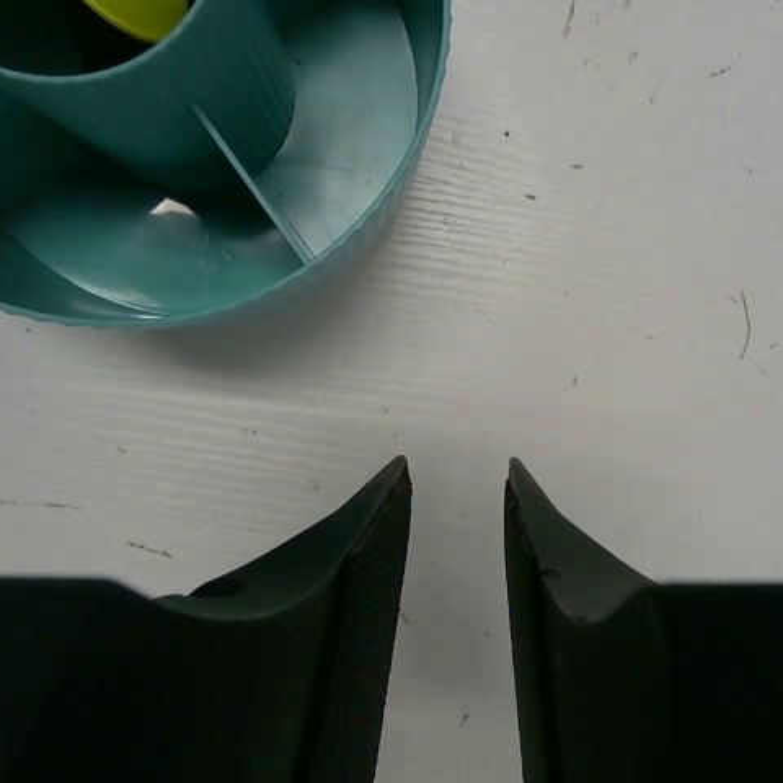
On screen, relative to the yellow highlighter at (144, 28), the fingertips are lower.
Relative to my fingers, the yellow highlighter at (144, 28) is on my left.
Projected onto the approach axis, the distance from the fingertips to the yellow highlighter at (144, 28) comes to 5.9cm.
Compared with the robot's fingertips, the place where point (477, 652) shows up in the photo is lower.
